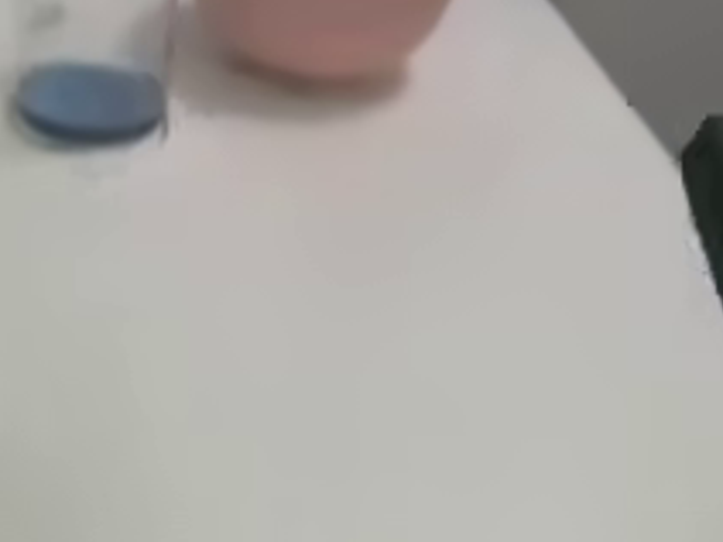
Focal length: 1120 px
Of the spot at (621, 368) and the spot at (615, 135), which is a longer way from the camera? -> spot at (615, 135)
For the log: distance between the spot at (238, 341) and the spot at (286, 80), in inches? Digits only. -> 8.4
depth of the spot at (238, 341)
Use inches. Digits only. -> 15.9
does the camera sit more than 7 inches from the spot at (131, 488)
(yes/no) -> yes
What is the distance between the camera and the spot at (286, 80), in inches? Digits only. -> 22.7
What's the distance from my viewpoint to the spot at (303, 111), in inches? Digits only. -> 21.7
Range to the spot at (615, 372), in inches? Digits only. -> 16.9
